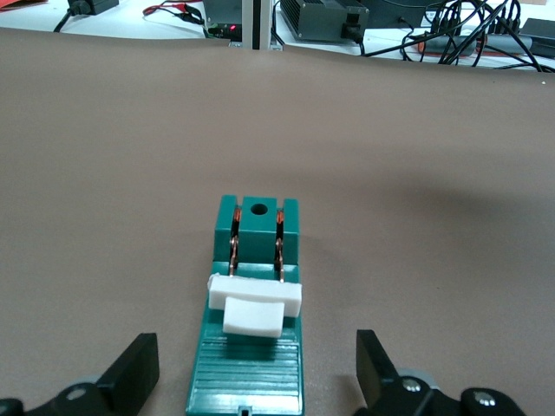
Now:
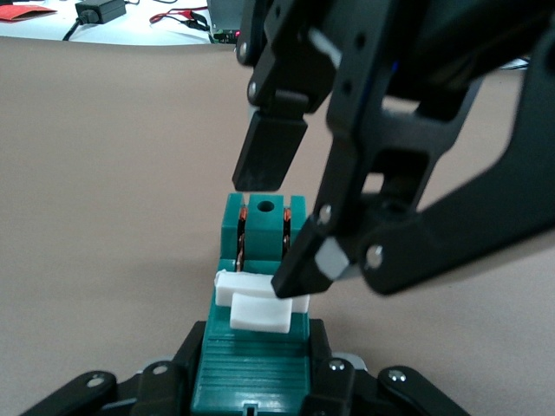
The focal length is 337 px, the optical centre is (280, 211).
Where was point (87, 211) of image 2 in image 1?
[79, 209]
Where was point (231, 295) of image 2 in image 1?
[224, 299]
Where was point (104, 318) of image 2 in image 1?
[96, 318]
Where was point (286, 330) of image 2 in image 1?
[278, 335]
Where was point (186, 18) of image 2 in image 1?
[180, 11]
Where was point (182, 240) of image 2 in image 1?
[175, 240]
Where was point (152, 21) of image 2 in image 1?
[145, 13]
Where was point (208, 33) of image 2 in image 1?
[203, 27]
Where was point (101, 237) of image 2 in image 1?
[93, 236]
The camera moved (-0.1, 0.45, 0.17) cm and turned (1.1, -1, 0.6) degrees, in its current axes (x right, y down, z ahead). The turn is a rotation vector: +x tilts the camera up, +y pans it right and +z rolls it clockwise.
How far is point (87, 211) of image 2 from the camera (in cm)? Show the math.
Same point in image 1: (79, 209)
Lens distortion: small
With the camera's turn undone = (79, 209) rotated by (-1.1, 1, -0.6) degrees = (87, 218)
Parallax in y = 218 - 211 = 7 px, too small to triangulate
Depth by eye ≈ 22.7 cm
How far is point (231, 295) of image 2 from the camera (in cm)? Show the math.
Same point in image 1: (224, 299)
Lens distortion: small
With the camera's turn undone = (224, 299) rotated by (-1.1, 1, -0.6) degrees = (231, 306)
Parallax in y = 306 - 295 = 11 px
Pixels from centre = 306 - 211 = 95 px
Depth = (focal length × move down - pixels from centre × move ahead) / parallax = (337 × 0.45 - 95 × 0.17) / 11 = (151.65 - 16.15) / 11 = 135.5 / 11 = 12.3 cm
